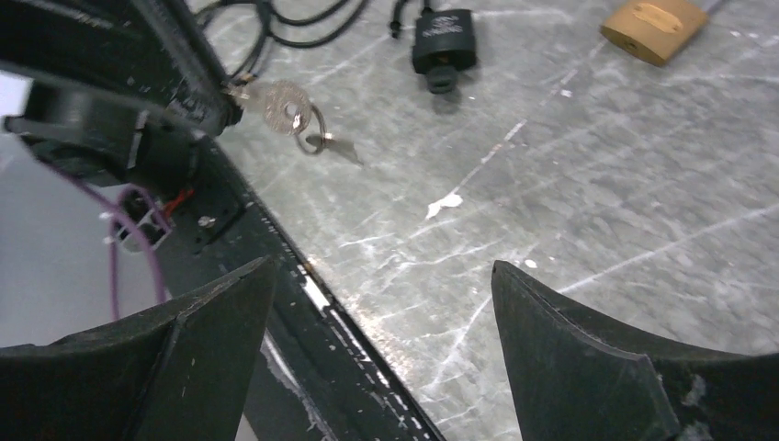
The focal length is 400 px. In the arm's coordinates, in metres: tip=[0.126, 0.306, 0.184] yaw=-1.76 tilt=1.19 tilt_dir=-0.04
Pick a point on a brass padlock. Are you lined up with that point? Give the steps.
Brass padlock: pixel (653, 27)
Going straight down, the gripper lands at: (469, 305)
Gap right in the image ~ 0.152 m
Gap up in the image ~ 0.198 m
Image right, in the arm's axes = (cos(yaw), sin(yaw)) = (cos(-1.76), sin(-1.76)) = (-0.188, -0.982)
Image up, in the arm's axes = (-sin(yaw), cos(yaw)) = (0.982, -0.188)
Move = gap right * image right + gap up * image up = 0.152 * (-0.188, -0.982) + 0.198 * (0.982, -0.188) = (0.166, -0.186) m
New position = tip + move = (0.126, 0.306) + (0.166, -0.186) = (0.292, 0.120) m
Distance to move = sqrt(0.166**2 + (-0.186)**2) = 0.249 m
Lined up (within 0.02 m)? 0.249 >= 0.02, so no
